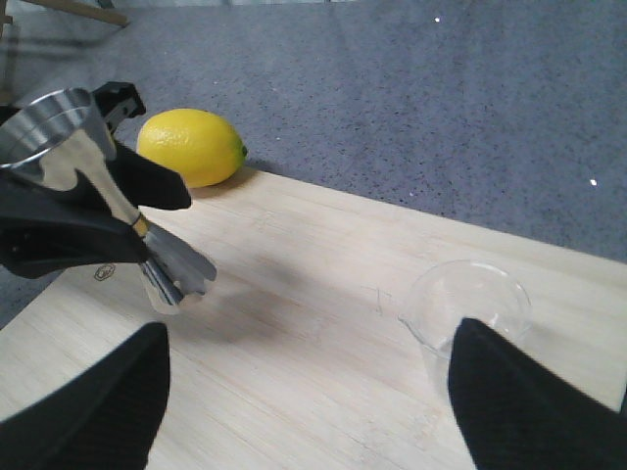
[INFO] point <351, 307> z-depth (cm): 29
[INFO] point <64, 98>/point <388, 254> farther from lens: point <388, 254>
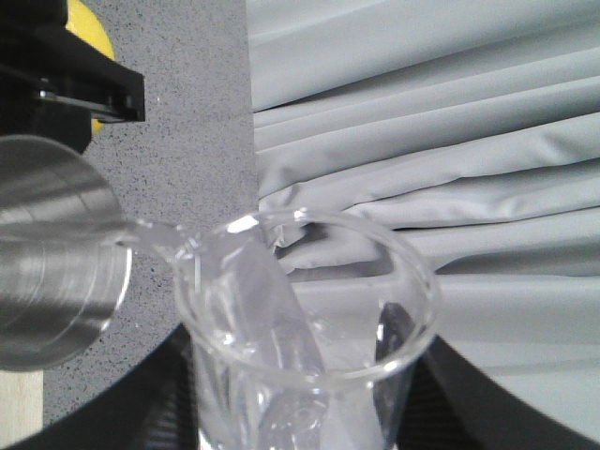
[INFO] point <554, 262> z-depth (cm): 48
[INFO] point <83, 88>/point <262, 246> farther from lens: point <83, 88>
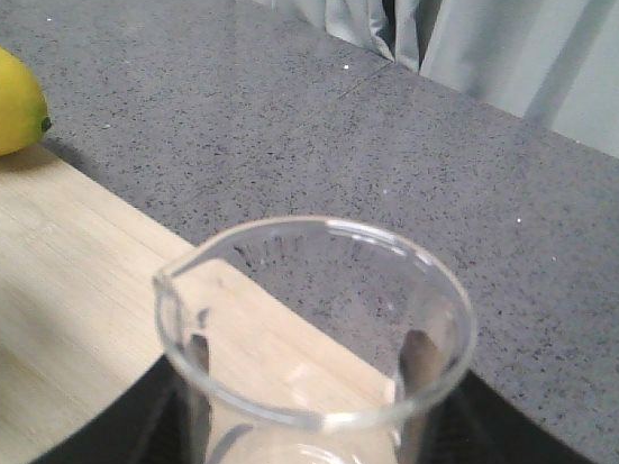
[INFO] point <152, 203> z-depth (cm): 34
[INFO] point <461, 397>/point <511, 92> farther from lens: point <511, 92>
